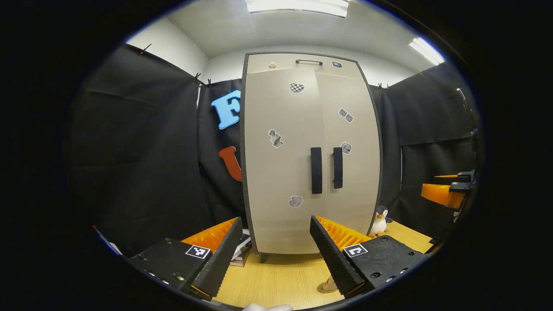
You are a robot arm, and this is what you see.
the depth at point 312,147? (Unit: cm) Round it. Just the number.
41
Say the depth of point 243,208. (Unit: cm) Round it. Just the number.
109
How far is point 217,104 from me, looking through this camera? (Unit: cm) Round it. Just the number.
100
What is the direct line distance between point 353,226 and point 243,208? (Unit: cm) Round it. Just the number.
91
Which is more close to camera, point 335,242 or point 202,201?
point 335,242
